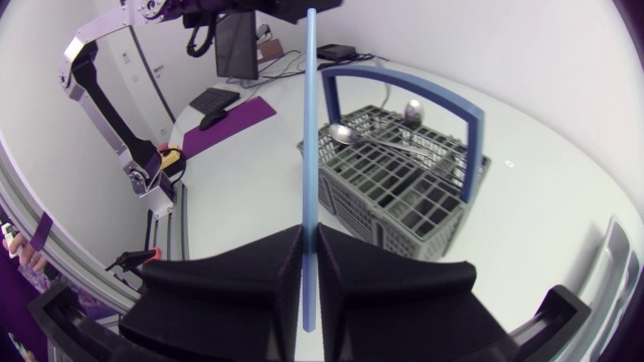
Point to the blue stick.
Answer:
(310,121)

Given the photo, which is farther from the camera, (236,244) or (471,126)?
(236,244)

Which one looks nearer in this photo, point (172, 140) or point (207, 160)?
point (207, 160)

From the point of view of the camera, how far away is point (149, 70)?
201.8 cm

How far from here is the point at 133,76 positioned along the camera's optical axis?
1.941 metres

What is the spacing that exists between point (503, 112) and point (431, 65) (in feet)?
1.148

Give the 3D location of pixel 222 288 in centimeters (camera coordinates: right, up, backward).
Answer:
(-1.7, -2.2, -3.7)

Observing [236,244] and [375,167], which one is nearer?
[375,167]

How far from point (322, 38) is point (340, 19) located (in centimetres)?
29.8

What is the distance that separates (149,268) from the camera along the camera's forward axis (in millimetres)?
37

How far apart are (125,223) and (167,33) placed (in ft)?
6.894

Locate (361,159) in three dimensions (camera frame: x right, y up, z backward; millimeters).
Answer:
(57, 12, -263)

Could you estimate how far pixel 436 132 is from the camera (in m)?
0.267

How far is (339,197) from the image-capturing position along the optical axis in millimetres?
289

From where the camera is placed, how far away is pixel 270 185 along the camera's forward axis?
458 mm

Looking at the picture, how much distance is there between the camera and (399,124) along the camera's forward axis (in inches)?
11.74

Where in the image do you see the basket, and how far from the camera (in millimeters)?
[403, 191], 212 millimeters

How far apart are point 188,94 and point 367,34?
7.716 feet

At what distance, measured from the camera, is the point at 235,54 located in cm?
98.5
